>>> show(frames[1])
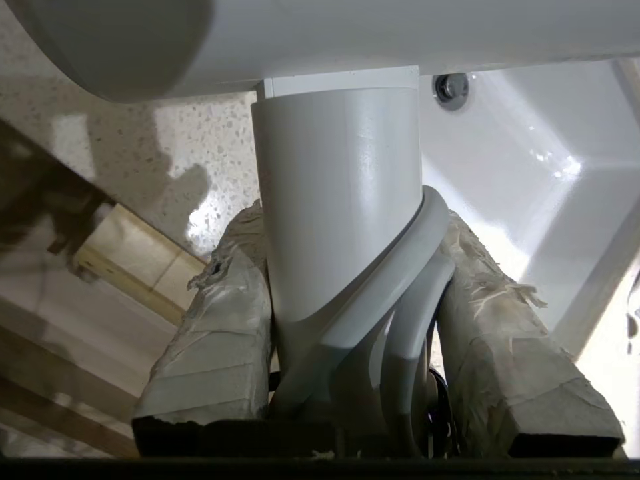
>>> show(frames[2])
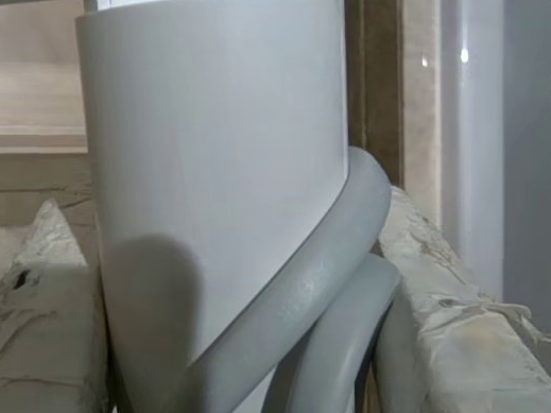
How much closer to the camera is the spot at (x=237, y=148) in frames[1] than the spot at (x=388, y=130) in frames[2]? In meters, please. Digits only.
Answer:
0.376
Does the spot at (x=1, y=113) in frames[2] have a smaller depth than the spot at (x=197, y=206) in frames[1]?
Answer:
No.
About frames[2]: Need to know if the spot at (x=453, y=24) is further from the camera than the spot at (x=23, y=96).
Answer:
No.
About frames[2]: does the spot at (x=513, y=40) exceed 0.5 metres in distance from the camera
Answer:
Yes.
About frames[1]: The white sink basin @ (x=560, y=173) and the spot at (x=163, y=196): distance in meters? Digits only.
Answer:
0.541
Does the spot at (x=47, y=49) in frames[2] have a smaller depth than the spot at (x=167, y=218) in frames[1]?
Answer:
No.
